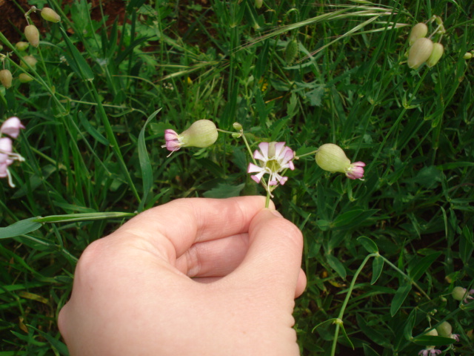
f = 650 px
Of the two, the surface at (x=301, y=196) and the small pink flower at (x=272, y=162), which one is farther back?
The surface at (x=301, y=196)
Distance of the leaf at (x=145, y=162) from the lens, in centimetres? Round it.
27 centimeters
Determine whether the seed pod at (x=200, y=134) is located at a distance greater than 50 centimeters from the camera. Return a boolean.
False
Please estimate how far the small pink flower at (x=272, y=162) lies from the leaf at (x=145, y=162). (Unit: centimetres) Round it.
6 centimeters
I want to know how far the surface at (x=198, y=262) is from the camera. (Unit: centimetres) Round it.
29 centimeters
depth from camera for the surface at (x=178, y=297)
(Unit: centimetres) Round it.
22 centimeters
